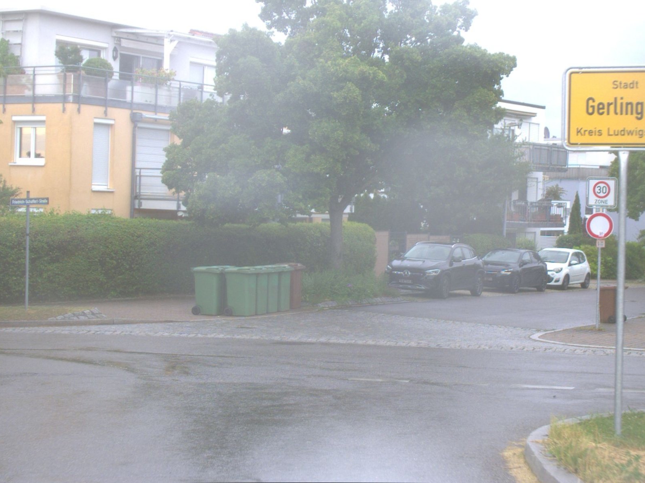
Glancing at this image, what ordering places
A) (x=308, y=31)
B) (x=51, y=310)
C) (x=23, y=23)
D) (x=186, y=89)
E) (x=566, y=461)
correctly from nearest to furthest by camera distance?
(x=566, y=461) → (x=51, y=310) → (x=308, y=31) → (x=23, y=23) → (x=186, y=89)

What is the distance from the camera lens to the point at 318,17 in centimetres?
3656

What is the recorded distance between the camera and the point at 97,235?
113 ft

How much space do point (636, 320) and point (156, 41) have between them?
67.5ft

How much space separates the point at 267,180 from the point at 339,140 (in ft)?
6.24

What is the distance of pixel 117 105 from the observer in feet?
137

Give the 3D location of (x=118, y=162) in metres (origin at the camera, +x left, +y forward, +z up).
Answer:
(6.25, 42.17, 2.39)

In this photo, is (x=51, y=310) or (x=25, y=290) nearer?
(x=51, y=310)

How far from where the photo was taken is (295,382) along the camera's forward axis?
1722 cm

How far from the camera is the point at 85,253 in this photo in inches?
1353

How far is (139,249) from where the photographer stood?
113 ft

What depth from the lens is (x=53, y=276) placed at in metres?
34.4

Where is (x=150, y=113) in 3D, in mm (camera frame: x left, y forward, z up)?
(5378, 43094, 3974)

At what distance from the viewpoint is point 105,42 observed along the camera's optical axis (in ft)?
150

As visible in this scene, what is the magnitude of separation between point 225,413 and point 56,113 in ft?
97.2

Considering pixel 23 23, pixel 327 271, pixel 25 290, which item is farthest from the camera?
pixel 23 23

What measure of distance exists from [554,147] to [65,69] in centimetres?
3498

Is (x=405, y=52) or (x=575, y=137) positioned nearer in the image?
(x=575, y=137)

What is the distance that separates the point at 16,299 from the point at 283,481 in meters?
27.2

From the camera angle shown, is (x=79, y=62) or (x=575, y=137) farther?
(x=79, y=62)

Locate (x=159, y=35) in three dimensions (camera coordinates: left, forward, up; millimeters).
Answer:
(5614, 47471, 7068)

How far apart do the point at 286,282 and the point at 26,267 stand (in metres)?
7.29

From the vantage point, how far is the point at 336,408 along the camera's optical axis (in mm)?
13437
